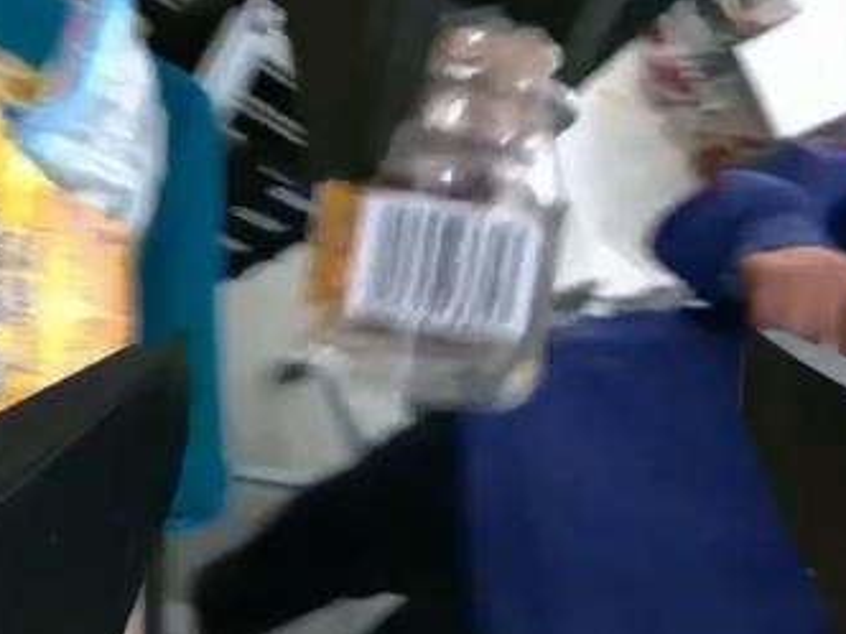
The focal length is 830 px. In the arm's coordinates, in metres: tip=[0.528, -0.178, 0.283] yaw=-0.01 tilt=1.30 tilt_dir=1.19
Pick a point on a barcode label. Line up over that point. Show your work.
Barcode label: pixel (442, 263)
Going straight down, the gripper lands at: (399, 393)
Error right in the picture: about -0.005 m, after correcting for the viewing angle (in raw pixels, the point is right of the landing spot)
Error up in the picture: about 0.014 m
Picture right, in the arm's axes = (cos(yaw), sin(yaw)) = (cos(-0.01), sin(-0.01)) = (1.000, -0.010)
Picture up, in the arm's axes = (-sin(yaw), cos(yaw)) = (0.010, 1.000)
Move = error right * picture right + error up * picture up = -0.005 * (1.000, -0.010) + 0.014 * (0.010, 1.000) = (-0.005, 0.014) m
Target = tip + move = (0.528, -0.178) + (-0.005, 0.014) = (0.523, -0.164) m
Distance to move = sqrt((-0.005)^2 + 0.014^2) = 0.015 m
Already lined up (within 0.02 m)? 0.015 < 0.02, so yes
